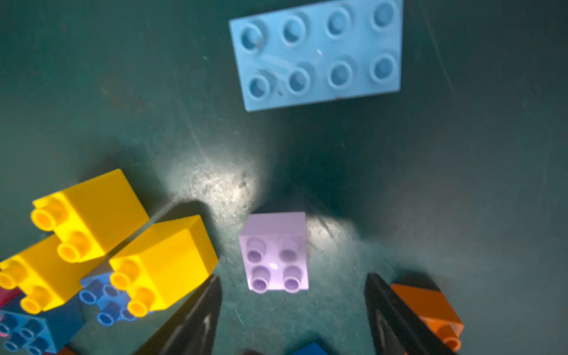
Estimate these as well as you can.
From the camera's view, to catch the light blue long lego brick at pixel <318, 52> before it topples sideways into the small orange lego brick at pixel <429, 303>, put the support on its right or left side?
A) right
B) left
A)
Working leftmost-first in the camera view, which should be grasped before the other, the lilac square brick at pixel <273, 234> or the small orange lego brick at pixel <429, 303>?
A) the lilac square brick
B) the small orange lego brick
A)
